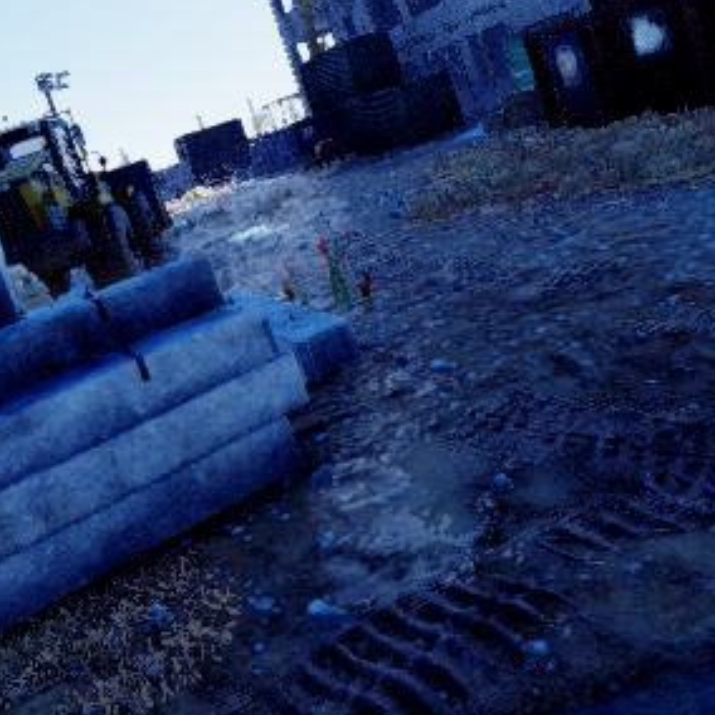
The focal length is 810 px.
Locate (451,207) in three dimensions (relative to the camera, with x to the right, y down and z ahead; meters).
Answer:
(1.61, -2.64, 13.75)

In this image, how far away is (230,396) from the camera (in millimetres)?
5538

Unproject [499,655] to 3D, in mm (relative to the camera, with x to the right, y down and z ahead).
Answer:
(556, 1144, 3592)

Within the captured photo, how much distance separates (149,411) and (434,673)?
8.39 feet

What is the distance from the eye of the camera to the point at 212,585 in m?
4.74

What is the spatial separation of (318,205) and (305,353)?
14.5m

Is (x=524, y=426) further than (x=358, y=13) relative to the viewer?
No

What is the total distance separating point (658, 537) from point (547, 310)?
356 centimetres

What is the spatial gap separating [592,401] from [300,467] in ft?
6.60

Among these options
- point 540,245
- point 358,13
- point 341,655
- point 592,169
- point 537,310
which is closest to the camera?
point 341,655

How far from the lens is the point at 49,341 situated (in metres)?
5.53

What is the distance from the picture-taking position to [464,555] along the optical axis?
171 inches

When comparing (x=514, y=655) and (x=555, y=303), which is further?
(x=555, y=303)

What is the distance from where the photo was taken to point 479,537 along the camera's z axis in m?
4.44

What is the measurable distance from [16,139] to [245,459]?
13.9 metres

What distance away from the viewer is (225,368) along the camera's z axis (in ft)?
18.2

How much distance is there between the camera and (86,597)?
16.5ft

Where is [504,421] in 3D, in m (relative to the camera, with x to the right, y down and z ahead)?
(0.95, 0.37, 5.55)

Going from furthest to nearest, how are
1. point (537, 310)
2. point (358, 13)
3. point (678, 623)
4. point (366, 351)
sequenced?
point (358, 13), point (366, 351), point (537, 310), point (678, 623)

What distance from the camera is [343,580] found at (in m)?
4.44

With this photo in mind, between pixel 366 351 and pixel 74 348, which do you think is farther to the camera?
pixel 366 351

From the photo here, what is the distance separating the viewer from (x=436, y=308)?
8473mm

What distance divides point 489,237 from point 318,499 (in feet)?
21.6
